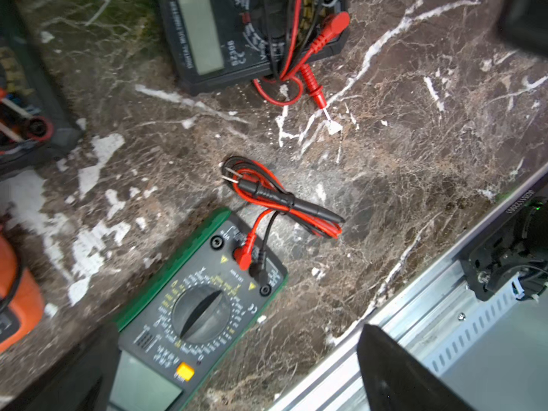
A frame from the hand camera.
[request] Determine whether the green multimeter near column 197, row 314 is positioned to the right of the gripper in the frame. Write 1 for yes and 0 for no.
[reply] 0
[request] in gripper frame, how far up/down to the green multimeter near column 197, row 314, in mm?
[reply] down 68
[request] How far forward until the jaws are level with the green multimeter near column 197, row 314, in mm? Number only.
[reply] 66
